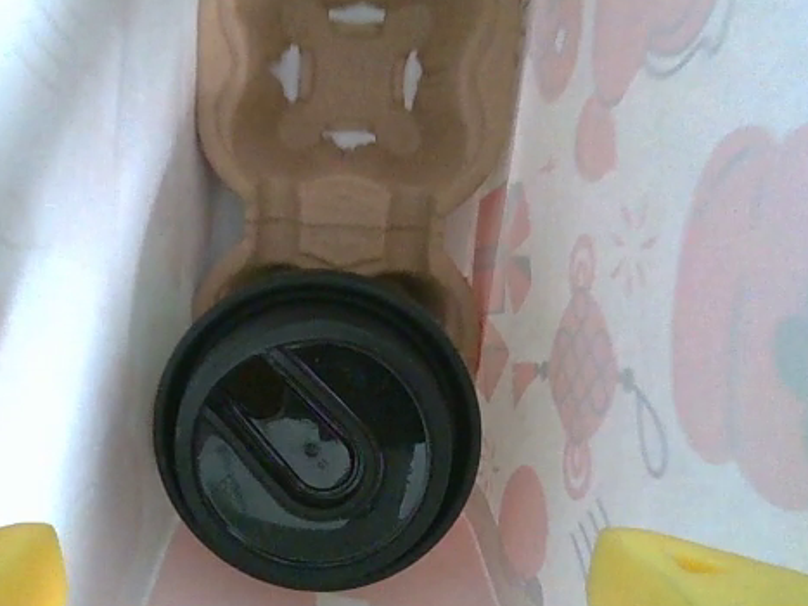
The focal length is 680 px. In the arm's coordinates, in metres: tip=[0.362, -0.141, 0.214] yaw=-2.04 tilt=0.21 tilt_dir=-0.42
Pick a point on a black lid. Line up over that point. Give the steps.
Black lid: at (317, 416)
Going straight down, the gripper lands at: (329, 371)
Gap right in the picture ≈ -0.003 m
Gap up in the picture ≈ -0.013 m
Picture right, in the arm's axes = (cos(yaw), sin(yaw)) = (cos(-2.04), sin(-2.04)) = (-0.452, -0.892)
Picture up, in the arm's axes = (-sin(yaw), cos(yaw)) = (0.892, -0.452)
Move = gap right × picture right + gap up × picture up = -0.003 × (-0.452, -0.892) + (-0.013) × (0.892, -0.452) = (-0.010, 0.009) m
Target = tip + move = (0.362, -0.141) + (-0.010, 0.009) = (0.352, -0.132) m
Distance to move = √((-0.010)² + 0.009²) = 0.013 m
Lined up already (within 0.02 m)? 0.013 < 0.02, so yes
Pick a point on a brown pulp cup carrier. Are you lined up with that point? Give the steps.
Brown pulp cup carrier: at (362, 210)
Going straight down, the gripper lands at: (329, 371)
Gap right in the picture ≈ 0.011 m
Gap up in the picture ≈ 0.030 m
Picture right, in the arm's axes = (cos(yaw), sin(yaw)) = (cos(-2.04), sin(-2.04)) = (-0.452, -0.892)
Picture up, in the arm's axes = (-sin(yaw), cos(yaw)) = (0.892, -0.452)
Move = gap right × picture right + gap up × picture up = 0.011 × (-0.452, -0.892) + 0.030 × (0.892, -0.452) = (0.022, -0.023) m
Target = tip + move = (0.362, -0.141) + (0.022, -0.023) = (0.384, -0.164) m
Distance to move = √(0.022² + (-0.023)²) = 0.032 m
Lined up (within 0.02 m)? 0.032 ≥ 0.02, so no
